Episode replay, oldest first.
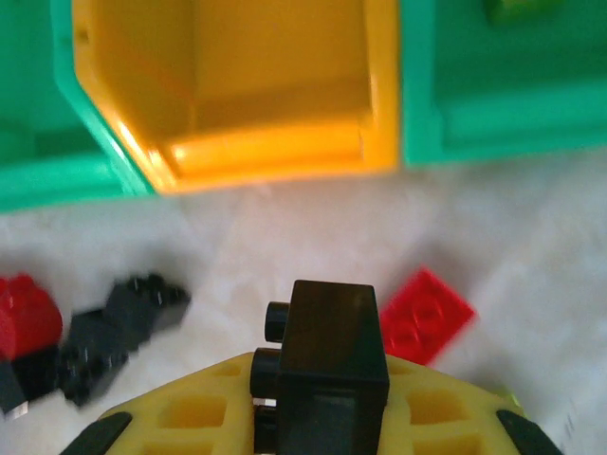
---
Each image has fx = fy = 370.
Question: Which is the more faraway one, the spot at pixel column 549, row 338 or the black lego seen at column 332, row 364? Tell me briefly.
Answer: the spot at pixel column 549, row 338

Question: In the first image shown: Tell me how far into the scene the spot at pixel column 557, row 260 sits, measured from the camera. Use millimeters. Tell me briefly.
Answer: Approximately 181 millimetres.

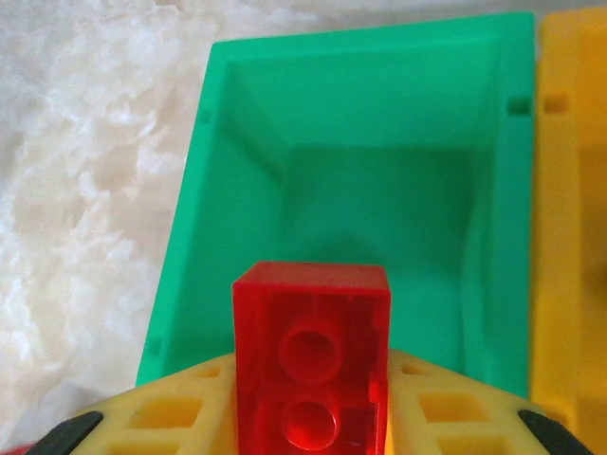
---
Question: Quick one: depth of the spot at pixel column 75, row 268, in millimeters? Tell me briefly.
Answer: Depth: 251 millimetres.

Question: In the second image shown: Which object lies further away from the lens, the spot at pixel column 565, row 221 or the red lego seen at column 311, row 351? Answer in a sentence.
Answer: The spot at pixel column 565, row 221 is farther.

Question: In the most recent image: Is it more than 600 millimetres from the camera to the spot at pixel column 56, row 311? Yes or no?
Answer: no

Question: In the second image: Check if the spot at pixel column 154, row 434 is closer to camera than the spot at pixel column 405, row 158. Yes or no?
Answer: yes

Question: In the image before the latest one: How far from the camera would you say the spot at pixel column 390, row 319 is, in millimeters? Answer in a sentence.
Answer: I'd estimate 178 millimetres.

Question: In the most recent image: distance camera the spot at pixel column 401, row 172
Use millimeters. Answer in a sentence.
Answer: The camera is 199 millimetres from the spot at pixel column 401, row 172.

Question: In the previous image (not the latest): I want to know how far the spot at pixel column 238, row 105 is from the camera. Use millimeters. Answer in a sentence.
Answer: The depth is 209 millimetres.

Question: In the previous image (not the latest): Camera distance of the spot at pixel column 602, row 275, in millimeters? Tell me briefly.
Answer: Maybe 176 millimetres.

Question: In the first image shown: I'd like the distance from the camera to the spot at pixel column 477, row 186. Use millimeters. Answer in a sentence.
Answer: It's 189 millimetres away.

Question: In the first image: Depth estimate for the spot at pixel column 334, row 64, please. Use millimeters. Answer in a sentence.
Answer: That's 199 millimetres.

